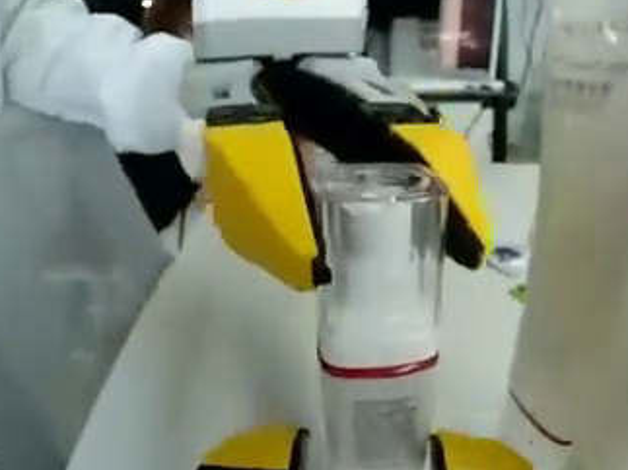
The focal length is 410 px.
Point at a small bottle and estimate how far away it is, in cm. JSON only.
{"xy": [382, 212], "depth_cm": 7.5}
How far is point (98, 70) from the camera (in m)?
0.224
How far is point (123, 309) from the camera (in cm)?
26.6
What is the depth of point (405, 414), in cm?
8.8
